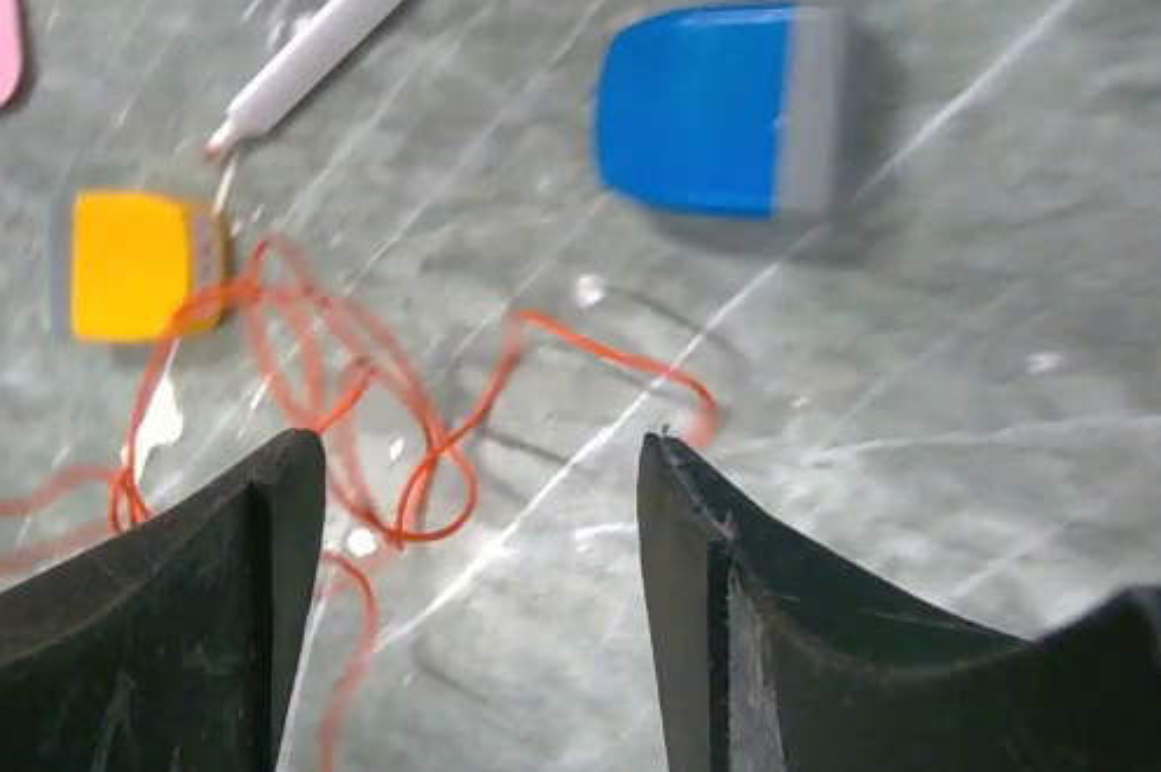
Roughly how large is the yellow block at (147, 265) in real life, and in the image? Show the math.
Actual size ≈ 4.0 cm
Edges: (142, 340), (152, 195)
Apparent size = sqrt((152 - 142)^2 + (340 - 195)^2) = 145 px
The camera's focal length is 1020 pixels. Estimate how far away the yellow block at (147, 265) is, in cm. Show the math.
Depth = focal length * actual size / apparent size = 1020 * 4.0 / 145 = 28.1 cm
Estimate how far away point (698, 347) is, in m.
0.230
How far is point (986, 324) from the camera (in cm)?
20.2
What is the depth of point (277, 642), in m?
0.119
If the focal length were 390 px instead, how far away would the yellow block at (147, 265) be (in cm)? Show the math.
Depth = focal length * actual size / apparent size = 390 * 4.0 / 145 = 10.8 cm
